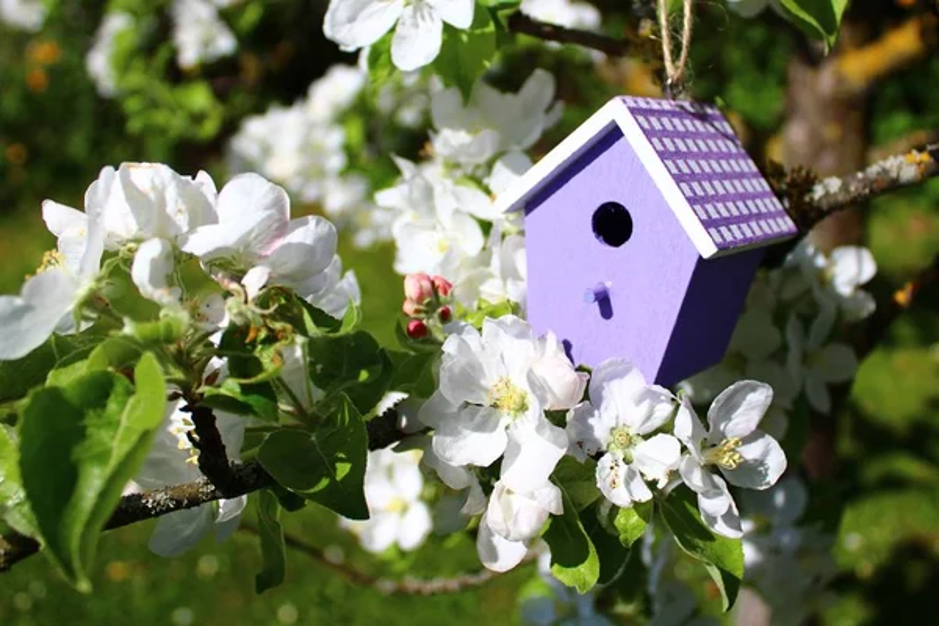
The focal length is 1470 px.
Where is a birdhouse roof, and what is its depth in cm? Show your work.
Pixel: (678, 172)
Endpoints: (562, 141), (791, 219)
Size in pixels = sqrt((791 - 562)^2 + (219 - 141)^2) = 242 px
True size ≈ 7.8 cm
Distance = focal length * true size / size in pixels = 1470 * 7.8 / 242 = 47.4 cm
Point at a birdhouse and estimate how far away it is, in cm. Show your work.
Pixel: (647, 235)
Endpoints: (615, 354), (678, 104)
Size in pixels = sqrt((678 - 615)^2 + (354 - 104)^2) = 258 px
True size ≈ 8.5 cm
Distance = focal length * true size / size in pixels = 1470 * 8.5 / 258 = 48.4 cm
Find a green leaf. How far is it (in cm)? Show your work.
Pixel: (86, 457)
Endpoints: (49, 557), (146, 354)
Size in pixels = sqrt((146 - 49)^2 + (557 - 354)^2) = 225 px
True size ≈ 5.7 cm
Distance = focal length * true size / size in pixels = 1470 * 5.7 / 225 = 37.2 cm
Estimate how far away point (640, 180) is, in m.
0.472
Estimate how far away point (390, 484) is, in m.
0.634
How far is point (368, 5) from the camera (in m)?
0.500
